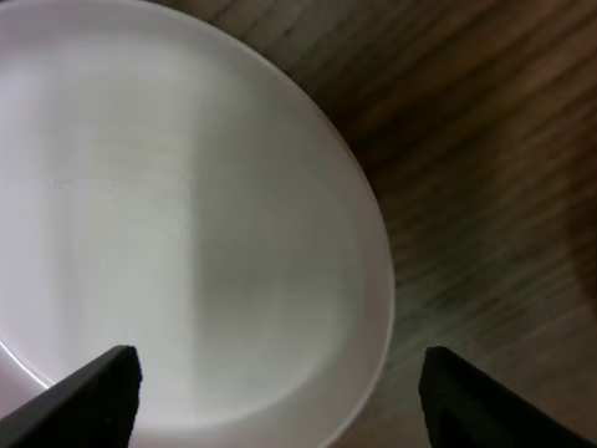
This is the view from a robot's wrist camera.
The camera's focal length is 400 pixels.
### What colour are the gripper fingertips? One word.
Black

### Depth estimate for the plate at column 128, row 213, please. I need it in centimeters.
14.4cm.

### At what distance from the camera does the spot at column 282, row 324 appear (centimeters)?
15.5cm.

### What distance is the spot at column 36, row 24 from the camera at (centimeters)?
12.4cm.

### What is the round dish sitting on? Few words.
A wood-grain surface

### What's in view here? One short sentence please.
A round white dish on a dark wood-grain surface, with two black gripper fingertips at the bottom.

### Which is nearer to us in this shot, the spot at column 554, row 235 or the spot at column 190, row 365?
The spot at column 554, row 235.

